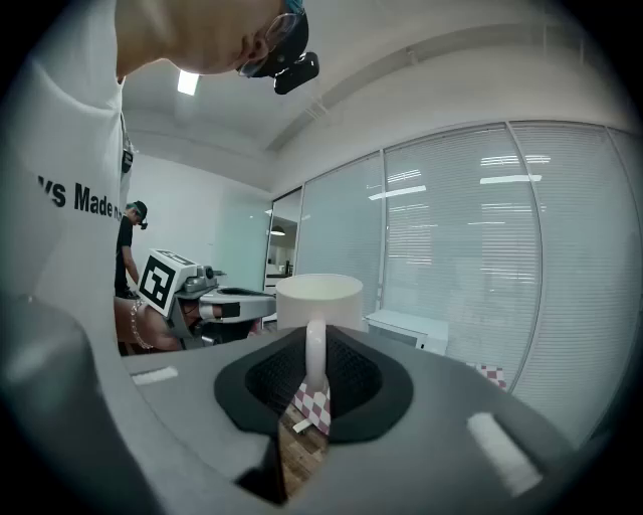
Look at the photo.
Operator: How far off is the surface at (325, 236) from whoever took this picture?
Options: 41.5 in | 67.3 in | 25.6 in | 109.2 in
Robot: 67.3 in
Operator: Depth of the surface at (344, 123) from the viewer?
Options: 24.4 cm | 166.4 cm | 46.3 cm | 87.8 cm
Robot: 166.4 cm
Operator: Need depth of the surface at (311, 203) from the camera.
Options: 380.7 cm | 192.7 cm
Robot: 192.7 cm
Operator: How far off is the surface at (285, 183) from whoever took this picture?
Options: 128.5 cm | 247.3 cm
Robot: 247.3 cm
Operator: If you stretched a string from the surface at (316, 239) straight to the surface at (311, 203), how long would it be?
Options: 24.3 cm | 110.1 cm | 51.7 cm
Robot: 51.7 cm
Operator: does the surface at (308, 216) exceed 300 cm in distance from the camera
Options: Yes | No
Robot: No
